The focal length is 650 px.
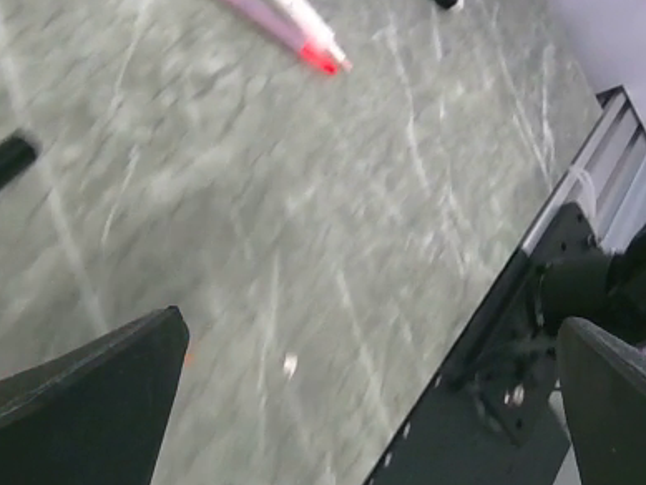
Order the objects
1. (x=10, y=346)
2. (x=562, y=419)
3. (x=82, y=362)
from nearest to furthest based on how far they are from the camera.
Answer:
(x=82, y=362), (x=10, y=346), (x=562, y=419)

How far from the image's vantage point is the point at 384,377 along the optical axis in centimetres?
34.9

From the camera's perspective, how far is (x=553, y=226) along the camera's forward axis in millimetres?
475

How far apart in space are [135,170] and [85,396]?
0.628 feet

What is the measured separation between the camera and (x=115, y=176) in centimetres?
28.1

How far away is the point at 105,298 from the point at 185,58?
0.392 ft

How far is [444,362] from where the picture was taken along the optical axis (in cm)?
38.3

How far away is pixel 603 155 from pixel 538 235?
0.15 m

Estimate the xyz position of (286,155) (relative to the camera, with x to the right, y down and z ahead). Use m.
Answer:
(-0.018, -0.045, 0.339)

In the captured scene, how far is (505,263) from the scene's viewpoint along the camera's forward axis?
441mm

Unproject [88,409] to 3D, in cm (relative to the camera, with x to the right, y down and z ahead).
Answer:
(-3.8, 2.7, 10.9)

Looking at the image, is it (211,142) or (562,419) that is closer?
(211,142)

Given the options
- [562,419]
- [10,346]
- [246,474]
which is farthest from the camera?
[562,419]

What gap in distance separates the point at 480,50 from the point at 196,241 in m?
0.28

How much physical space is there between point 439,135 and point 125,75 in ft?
0.68

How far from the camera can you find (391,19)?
41.6 cm

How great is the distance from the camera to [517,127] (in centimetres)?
48.5

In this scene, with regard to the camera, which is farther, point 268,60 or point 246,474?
point 268,60

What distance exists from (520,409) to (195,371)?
8.67 inches

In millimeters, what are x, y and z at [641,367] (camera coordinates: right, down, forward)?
(53, 21, 102)

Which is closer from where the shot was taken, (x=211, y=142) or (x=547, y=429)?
(x=211, y=142)

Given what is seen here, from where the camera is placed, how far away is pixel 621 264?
377 millimetres

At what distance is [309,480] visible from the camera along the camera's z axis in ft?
1.01
